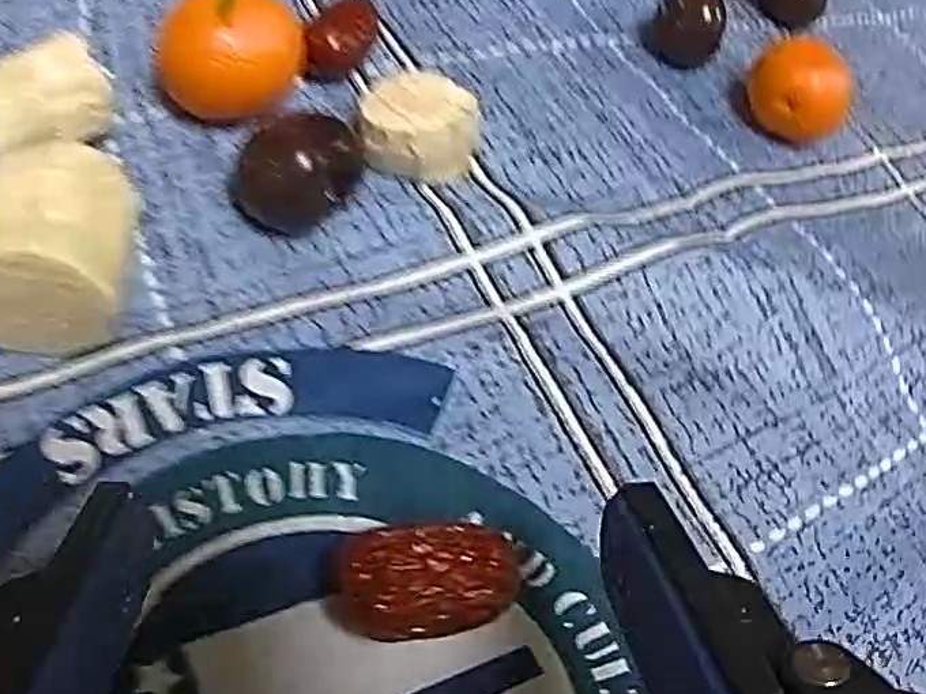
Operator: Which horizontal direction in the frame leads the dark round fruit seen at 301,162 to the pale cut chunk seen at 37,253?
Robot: left
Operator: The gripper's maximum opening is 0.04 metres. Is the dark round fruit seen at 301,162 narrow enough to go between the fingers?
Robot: Yes
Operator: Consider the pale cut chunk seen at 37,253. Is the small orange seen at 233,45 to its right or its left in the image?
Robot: right
